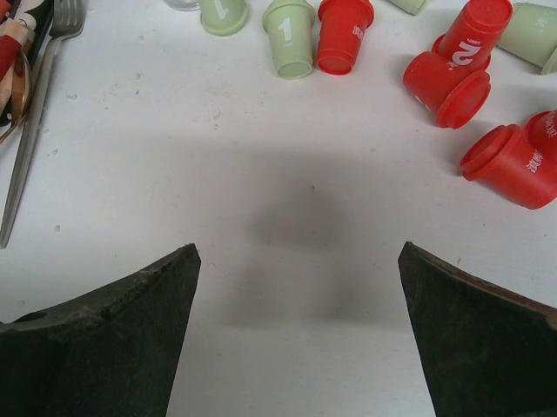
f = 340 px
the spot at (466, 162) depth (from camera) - 7.5 inches.
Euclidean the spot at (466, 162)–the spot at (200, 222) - 6.3 inches.
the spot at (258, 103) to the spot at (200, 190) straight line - 2.8 inches.
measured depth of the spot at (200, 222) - 8.4 inches.
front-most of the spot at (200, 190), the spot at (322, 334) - The spot at (322, 334).
